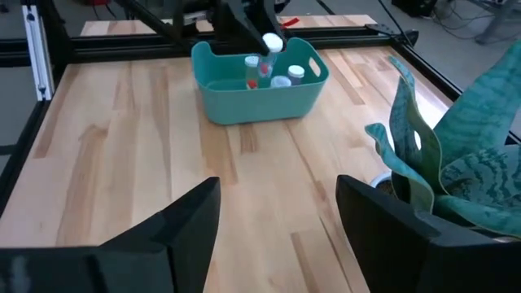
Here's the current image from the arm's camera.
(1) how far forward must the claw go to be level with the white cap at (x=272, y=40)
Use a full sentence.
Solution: Only counting the approach direction, the white cap at (x=272, y=40) is forward of the fingertip plane by 10.3 inches.
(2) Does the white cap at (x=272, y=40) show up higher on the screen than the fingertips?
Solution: Yes.
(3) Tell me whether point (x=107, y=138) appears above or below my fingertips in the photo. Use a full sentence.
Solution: Point (x=107, y=138) appears above the fingertips in the photo.
